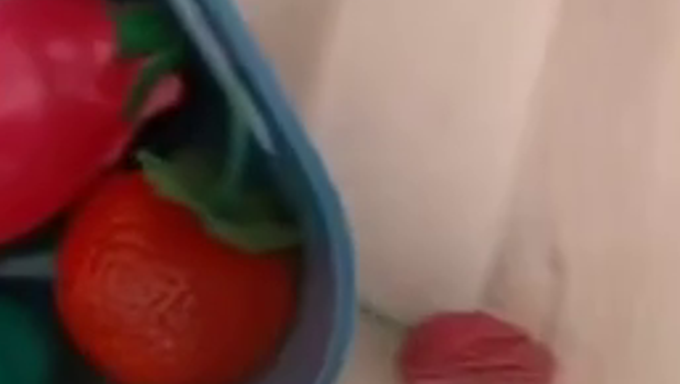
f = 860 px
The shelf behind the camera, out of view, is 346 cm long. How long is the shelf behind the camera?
346 cm
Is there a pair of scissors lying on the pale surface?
No, there isn't.
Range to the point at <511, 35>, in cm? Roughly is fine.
17cm
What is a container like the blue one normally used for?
It is used for holding and storing loose items.
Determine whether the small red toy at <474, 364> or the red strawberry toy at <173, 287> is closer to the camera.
the red strawberry toy
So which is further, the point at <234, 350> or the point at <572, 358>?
the point at <572, 358>
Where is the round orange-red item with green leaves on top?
In the blue container.
